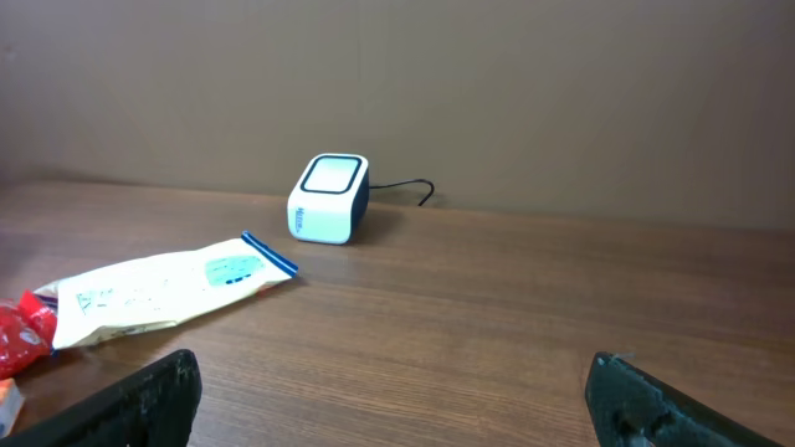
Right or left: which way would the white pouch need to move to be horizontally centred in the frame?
right

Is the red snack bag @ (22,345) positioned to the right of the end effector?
no

